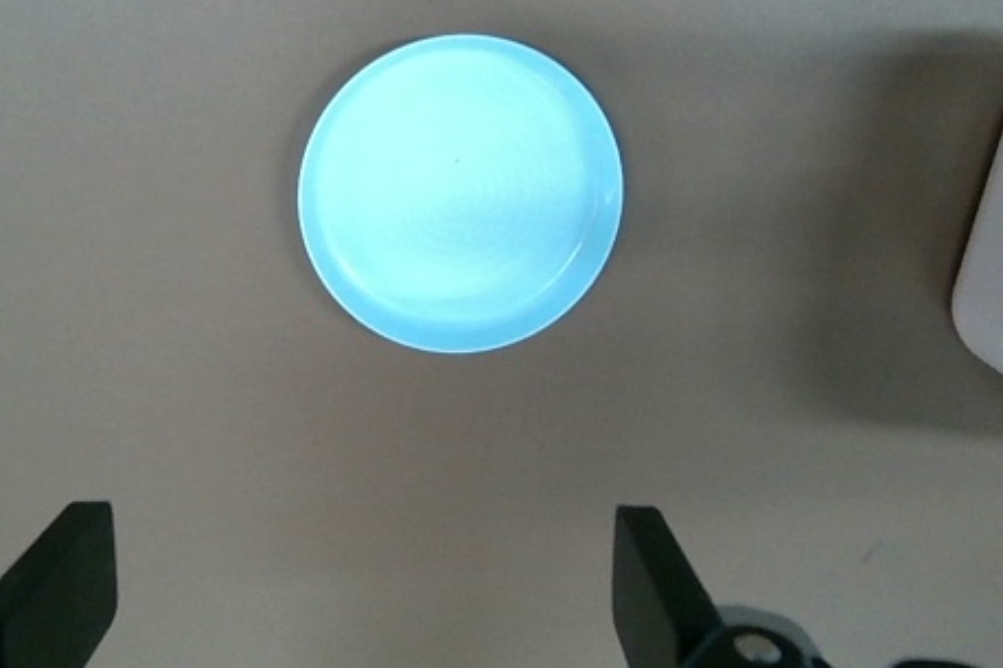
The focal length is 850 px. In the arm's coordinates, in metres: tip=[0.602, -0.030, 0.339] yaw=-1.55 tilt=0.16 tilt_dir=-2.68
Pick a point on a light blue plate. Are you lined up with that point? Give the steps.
Light blue plate: at (460, 185)
Spot straight below the gripper: (358, 208)
Gap right in the image ≈ 0.060 m
Gap up in the image ≈ 0.011 m
Image right, in the arm's axes = (cos(yaw), sin(yaw)) = (cos(-1.55), sin(-1.55)) = (0.021, -1.000)
Image up, in the arm's axes = (-sin(yaw), cos(yaw)) = (1.000, 0.021)
Move = gap right × image right + gap up × image up = 0.060 × (0.021, -1.000) + 0.011 × (1.000, 0.021) = (0.012, -0.060) m
Target = tip + move = (0.602, -0.030) + (0.012, -0.060) = (0.614, -0.090) m
Distance to move = √(0.012² + (-0.060)²) = 0.061 m
Lined up (within 0.02 m)? 0.061 ≥ 0.02, so no
